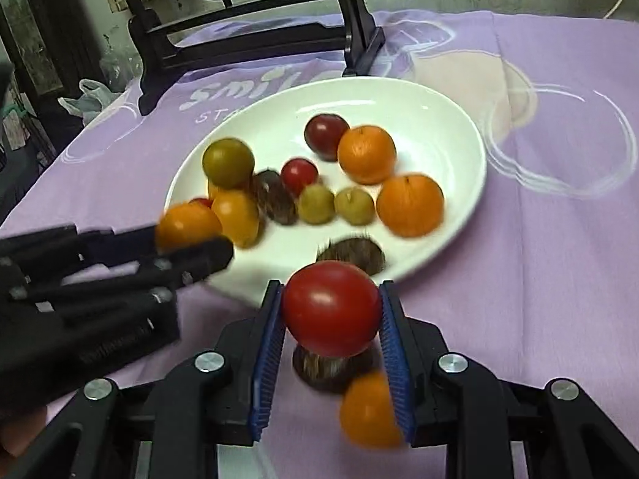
Prompt: If a photographer sorted just the small orange seen at column 366, row 150 and the tomato seen at column 331, row 305 into near and far layers, would the small orange seen at column 366, row 150 go in the background or the foreground?
Response: the background

Prompt: In pixel coordinates with the origin at the top-left and y increasing downward, which has the smaller y value: the tomato seen at column 331, row 305 or the smaller orange fruit seen at column 185, row 225?
Response: the smaller orange fruit

Prompt: Should the photographer's focus distance for the tomato seen at column 331, row 305 be set farther or nearer compared with that for the smaller orange fruit seen at column 185, row 225?
Response: nearer

Prompt: Which way would you flick the smaller orange fruit seen at column 185, row 225, right or left from the camera's view, to widen its gap to the small orange seen at column 366, row 150?
Response: left

Prompt: In this photo, which edge of the smaller orange fruit seen at column 185, row 225 faces toward the tomato seen at column 331, row 305: right or left?
Response: right

